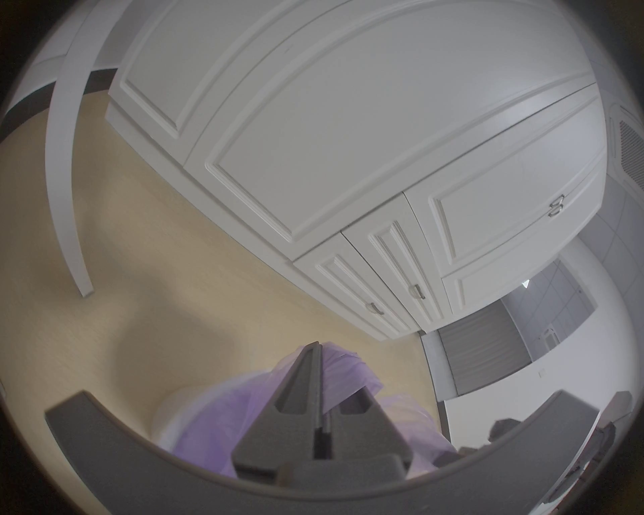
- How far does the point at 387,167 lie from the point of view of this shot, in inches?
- 13.2 in
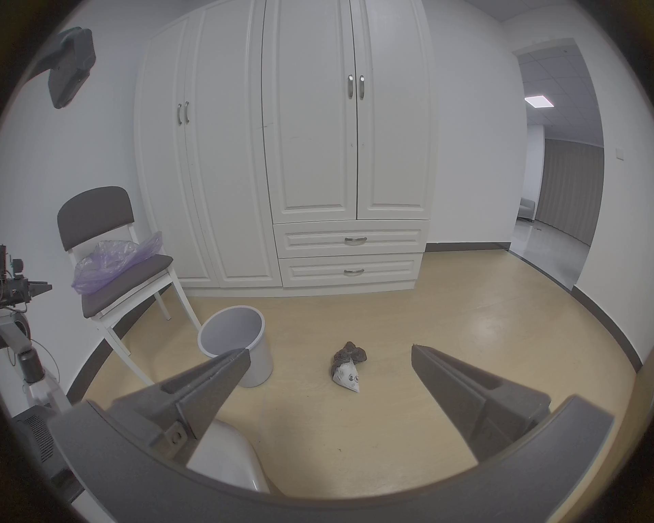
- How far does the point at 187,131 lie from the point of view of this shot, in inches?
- 22.5 in
